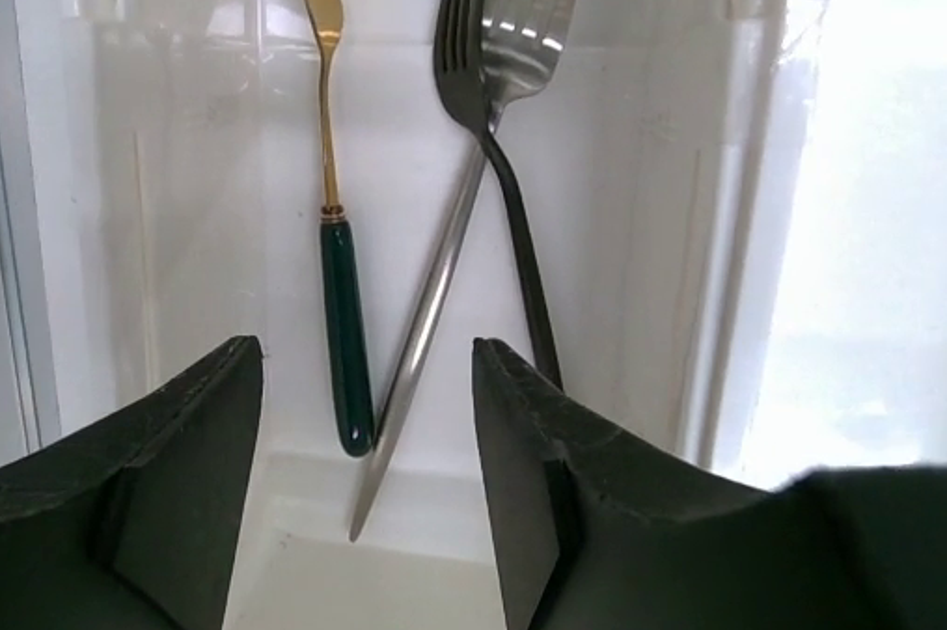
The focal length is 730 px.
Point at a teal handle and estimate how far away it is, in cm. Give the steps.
Position in the image: (340, 273)
Edge pixels: (333, 219), (359, 456)
Apparent span = √((359 - 333)² + (456 - 219)²) = 238 px
Physical span ≈ 8.3 cm
Depth = focal length × physical span / apparent span = 730 × 8.3 / 238 = 25.5 cm
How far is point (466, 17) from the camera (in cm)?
21.6
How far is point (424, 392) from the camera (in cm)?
25.5
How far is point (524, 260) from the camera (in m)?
0.232
